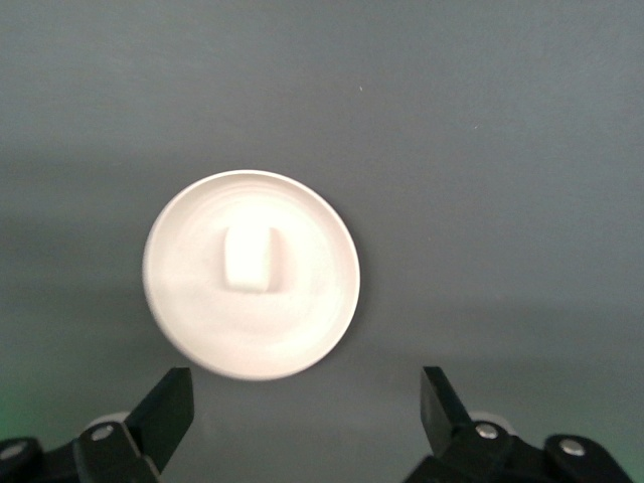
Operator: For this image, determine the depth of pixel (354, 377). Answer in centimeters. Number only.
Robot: 40.2
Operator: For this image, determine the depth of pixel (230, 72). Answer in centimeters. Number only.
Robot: 34.8
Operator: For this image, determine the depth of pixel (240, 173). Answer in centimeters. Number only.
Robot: 34.4
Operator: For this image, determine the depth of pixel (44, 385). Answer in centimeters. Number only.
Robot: 41.3
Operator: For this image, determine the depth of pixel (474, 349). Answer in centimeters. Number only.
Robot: 39.2
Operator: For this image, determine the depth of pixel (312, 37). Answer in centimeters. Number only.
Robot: 34.0
